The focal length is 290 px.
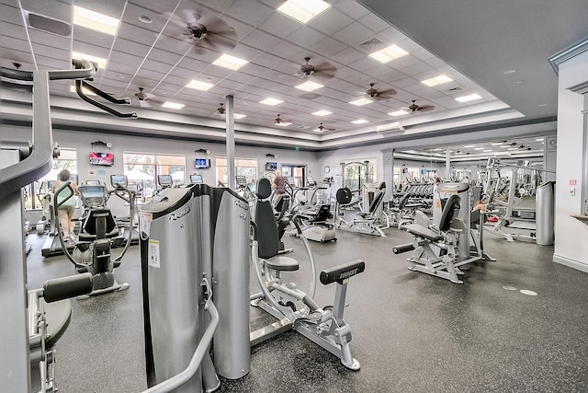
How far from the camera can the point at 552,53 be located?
406 cm

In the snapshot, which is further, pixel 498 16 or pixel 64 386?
pixel 498 16

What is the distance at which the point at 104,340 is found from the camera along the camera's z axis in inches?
92.4

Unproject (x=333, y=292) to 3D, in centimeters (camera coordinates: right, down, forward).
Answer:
(47, 113, 338)

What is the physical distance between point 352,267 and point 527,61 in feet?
15.2

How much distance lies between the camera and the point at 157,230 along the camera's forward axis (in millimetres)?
1463

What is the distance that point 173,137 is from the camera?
33.5 feet

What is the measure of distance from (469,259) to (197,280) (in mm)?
4249

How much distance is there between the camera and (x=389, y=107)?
8336 millimetres

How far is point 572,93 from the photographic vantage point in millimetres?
4242

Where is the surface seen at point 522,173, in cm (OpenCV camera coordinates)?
(1169, -118, 1459)

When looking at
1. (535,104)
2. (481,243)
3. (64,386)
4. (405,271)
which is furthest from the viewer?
(535,104)

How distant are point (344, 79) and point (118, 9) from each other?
4.17 meters

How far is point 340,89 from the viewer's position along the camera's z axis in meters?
6.83

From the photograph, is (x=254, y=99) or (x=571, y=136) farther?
(x=254, y=99)

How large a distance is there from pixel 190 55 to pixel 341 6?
277cm

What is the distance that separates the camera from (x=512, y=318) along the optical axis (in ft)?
8.82

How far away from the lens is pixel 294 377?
1889mm

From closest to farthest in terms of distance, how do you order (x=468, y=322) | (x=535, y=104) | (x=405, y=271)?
(x=468, y=322) < (x=405, y=271) < (x=535, y=104)

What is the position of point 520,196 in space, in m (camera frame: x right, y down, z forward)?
(7.27, 0.00, 9.16)

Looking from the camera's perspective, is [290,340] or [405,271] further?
[405,271]

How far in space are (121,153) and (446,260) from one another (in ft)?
31.7

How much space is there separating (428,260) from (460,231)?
620 mm
